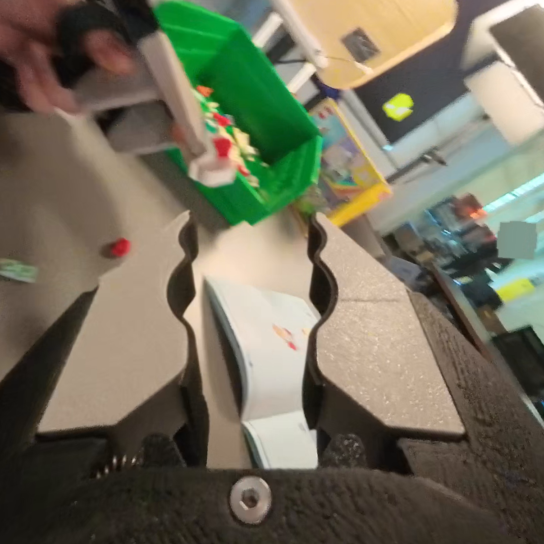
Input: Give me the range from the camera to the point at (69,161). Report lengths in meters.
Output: Its depth is about 0.251m.
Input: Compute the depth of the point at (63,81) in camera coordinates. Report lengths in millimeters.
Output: I'd say 193mm.
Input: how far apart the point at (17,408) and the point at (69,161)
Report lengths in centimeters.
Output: They're about 23.6cm apart.
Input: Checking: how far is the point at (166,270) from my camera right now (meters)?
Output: Close to 0.100m.
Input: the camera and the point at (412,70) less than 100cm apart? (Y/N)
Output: N
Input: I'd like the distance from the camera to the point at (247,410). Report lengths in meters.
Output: 0.263m, roughly.
